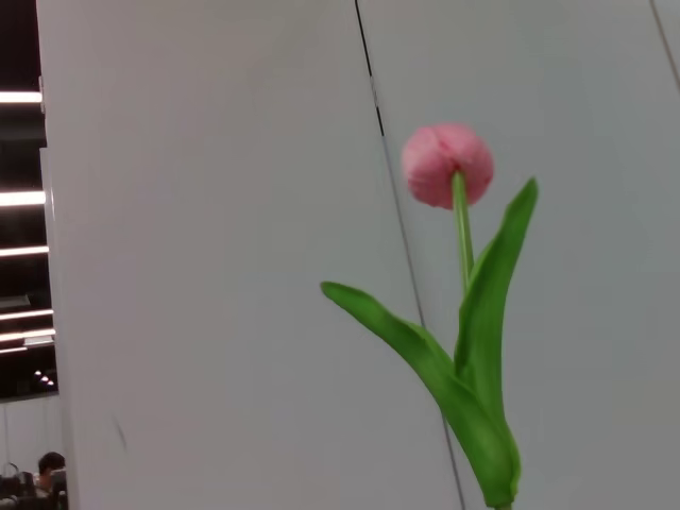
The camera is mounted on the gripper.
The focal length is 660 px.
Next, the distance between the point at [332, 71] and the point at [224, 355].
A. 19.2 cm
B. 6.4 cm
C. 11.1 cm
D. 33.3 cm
D
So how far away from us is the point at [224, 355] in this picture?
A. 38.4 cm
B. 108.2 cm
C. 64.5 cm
C
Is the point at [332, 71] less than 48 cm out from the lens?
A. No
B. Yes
A
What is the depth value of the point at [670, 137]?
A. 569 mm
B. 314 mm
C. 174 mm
A
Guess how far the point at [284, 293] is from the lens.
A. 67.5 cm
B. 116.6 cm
A
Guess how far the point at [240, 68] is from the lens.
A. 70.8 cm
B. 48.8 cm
A
